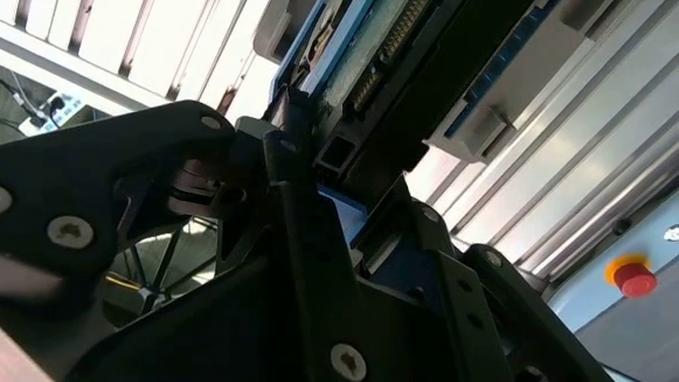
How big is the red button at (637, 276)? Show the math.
True span ≈ 2.9 cm
Opposite edges: (622, 292), (647, 267)
Span in the image = √((647 − 622)² + (292 − 267)²) = 35 px
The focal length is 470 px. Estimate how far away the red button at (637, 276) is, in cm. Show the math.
Distance = focal length × true span ÷ span in the image = 470 × 2.9 ÷ 35 = 38.9 cm
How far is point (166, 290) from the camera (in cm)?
120.5
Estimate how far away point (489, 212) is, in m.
0.421
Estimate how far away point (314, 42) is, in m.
0.185
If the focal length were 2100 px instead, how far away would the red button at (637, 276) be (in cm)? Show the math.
Distance = focal length × true span ÷ span in the image = 2100 × 2.9 ÷ 35 = 174.0 cm
